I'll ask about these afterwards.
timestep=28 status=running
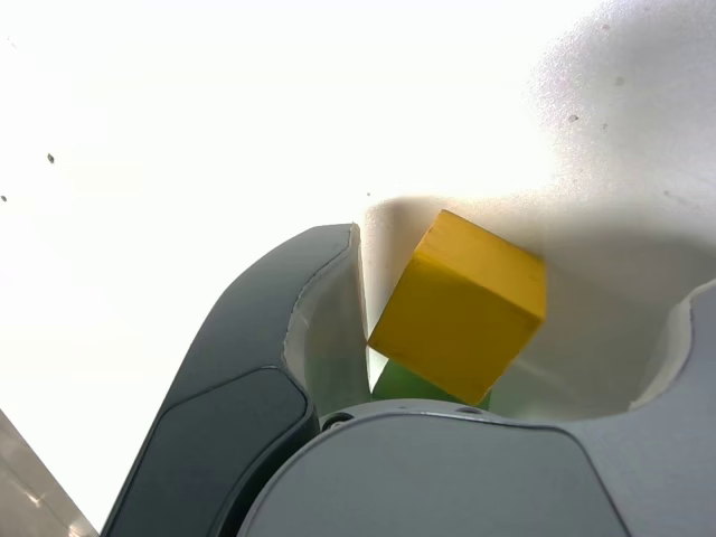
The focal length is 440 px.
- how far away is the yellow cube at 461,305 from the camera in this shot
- 4.6 in
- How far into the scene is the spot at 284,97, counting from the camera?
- 6.4 in
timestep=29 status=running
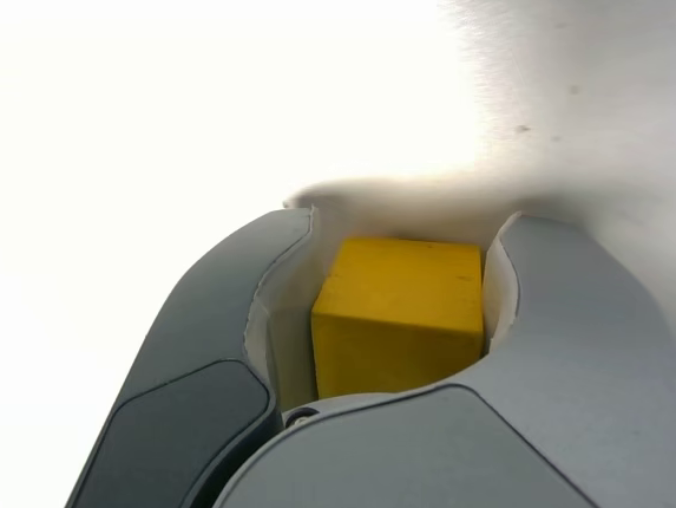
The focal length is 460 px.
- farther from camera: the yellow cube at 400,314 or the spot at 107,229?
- the spot at 107,229
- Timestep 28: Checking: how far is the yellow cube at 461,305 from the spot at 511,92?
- 2.7 in
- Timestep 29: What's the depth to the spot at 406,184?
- 5.3 in
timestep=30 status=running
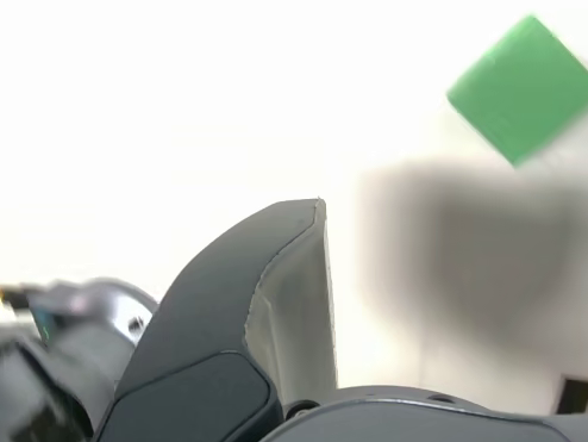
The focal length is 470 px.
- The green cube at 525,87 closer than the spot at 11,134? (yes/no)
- yes
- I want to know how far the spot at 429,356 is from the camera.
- 11.0 in
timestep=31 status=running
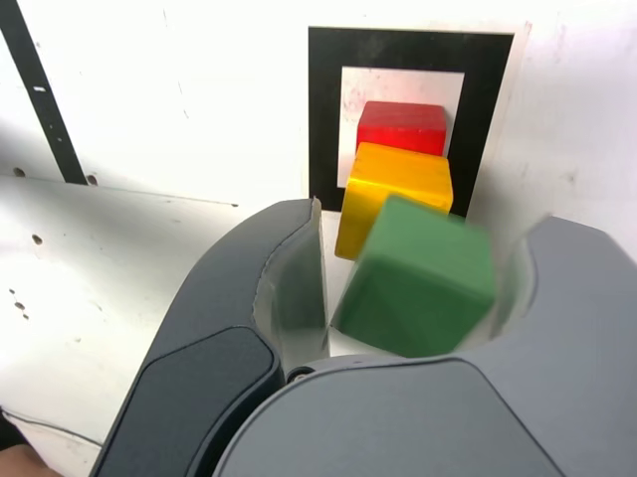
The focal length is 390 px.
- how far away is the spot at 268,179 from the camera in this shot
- 9.8 in
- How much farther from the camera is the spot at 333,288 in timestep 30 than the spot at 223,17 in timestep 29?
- 6.4 in
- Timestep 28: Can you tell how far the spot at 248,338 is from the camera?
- 3.3 in
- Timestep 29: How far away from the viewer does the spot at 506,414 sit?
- 2.4 in
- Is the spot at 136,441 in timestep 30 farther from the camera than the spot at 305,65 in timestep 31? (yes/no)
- no
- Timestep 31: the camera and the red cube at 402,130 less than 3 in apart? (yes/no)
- no
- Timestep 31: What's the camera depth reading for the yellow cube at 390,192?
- 5.8 in
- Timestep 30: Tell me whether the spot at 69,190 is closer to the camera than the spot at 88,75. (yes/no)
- no
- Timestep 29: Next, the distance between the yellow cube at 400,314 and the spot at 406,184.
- 1.7 in
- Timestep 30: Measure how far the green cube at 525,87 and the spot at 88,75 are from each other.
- 9.3 in
